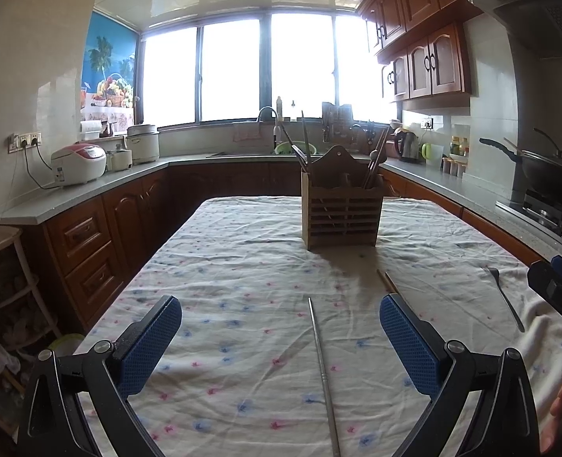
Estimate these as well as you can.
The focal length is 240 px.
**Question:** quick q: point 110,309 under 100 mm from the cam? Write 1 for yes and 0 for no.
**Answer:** 0

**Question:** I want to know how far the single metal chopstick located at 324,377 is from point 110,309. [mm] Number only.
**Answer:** 289

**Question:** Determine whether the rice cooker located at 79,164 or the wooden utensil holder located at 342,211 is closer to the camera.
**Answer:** wooden utensil holder

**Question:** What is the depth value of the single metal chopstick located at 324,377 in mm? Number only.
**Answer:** 196

